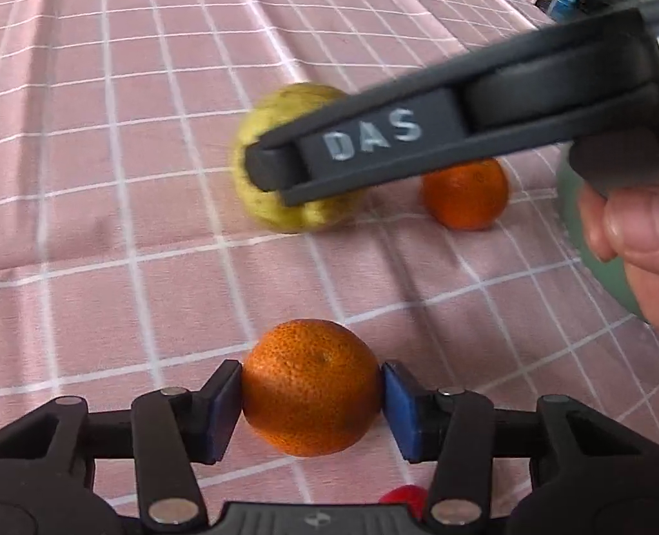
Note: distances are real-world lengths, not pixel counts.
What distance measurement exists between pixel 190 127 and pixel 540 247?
209mm

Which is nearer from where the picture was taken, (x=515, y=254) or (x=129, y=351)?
(x=129, y=351)

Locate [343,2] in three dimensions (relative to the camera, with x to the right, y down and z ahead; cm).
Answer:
(1.4, -23.9, 38.7)

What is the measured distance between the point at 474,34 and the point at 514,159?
20.0cm

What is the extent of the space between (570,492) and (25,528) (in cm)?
7.9

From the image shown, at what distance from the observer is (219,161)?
0.236 metres

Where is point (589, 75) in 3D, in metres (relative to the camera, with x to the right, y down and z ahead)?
(0.043, -0.032, 0.067)

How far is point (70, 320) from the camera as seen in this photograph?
0.169 metres

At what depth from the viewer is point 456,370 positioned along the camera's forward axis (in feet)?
0.665

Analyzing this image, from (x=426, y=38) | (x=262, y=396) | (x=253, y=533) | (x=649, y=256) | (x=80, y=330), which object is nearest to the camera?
(x=253, y=533)

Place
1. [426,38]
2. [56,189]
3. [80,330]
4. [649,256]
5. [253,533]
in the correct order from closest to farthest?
[253,533], [649,256], [80,330], [56,189], [426,38]

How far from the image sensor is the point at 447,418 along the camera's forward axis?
4.17 inches

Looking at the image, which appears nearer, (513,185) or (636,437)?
(636,437)

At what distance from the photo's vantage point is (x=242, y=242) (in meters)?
0.211

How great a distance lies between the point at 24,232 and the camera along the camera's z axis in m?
0.181

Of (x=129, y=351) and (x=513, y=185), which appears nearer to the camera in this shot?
(x=129, y=351)

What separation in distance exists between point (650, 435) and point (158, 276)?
0.863 feet

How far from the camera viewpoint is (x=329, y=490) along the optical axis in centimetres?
16.1

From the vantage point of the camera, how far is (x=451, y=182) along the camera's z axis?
9.03 inches

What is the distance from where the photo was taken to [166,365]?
0.171 meters

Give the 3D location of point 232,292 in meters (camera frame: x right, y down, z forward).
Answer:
(-0.040, 0.011, 0.196)

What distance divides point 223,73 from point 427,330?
19.8 cm

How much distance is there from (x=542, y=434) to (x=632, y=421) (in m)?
0.180
